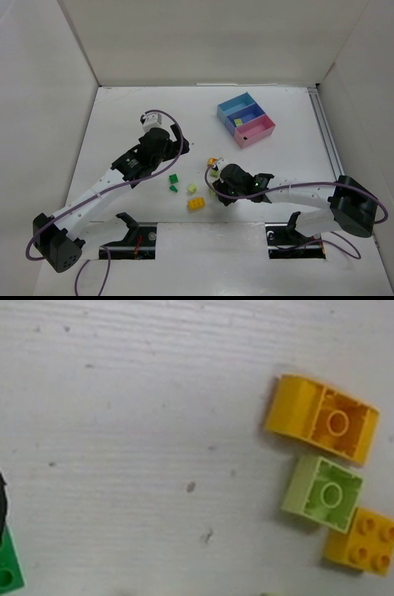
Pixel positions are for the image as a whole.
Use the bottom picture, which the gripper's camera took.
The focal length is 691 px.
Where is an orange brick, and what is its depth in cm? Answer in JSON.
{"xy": [322, 419], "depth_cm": 35.9}
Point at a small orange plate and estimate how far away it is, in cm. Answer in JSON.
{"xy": [365, 540], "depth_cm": 37.1}
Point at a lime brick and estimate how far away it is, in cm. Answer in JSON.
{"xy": [322, 491], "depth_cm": 35.6}
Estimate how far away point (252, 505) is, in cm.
36.2
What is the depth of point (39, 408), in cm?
31.4
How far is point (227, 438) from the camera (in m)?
0.356
